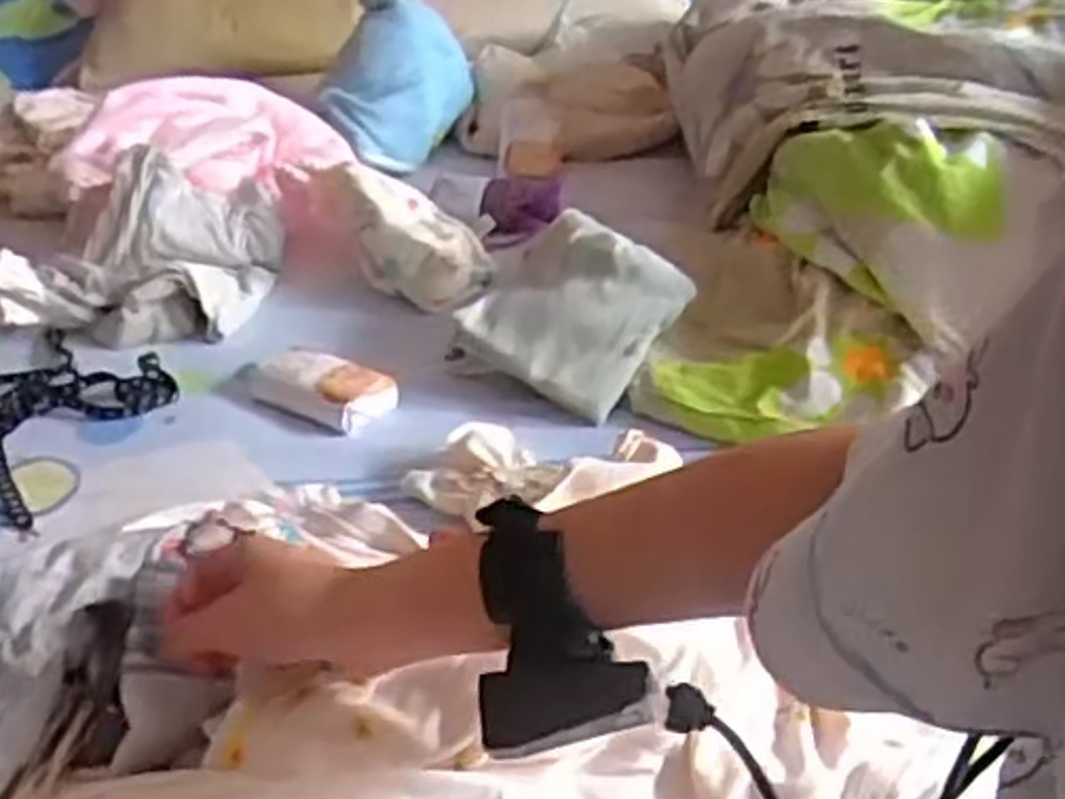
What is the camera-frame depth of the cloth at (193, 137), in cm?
102.4
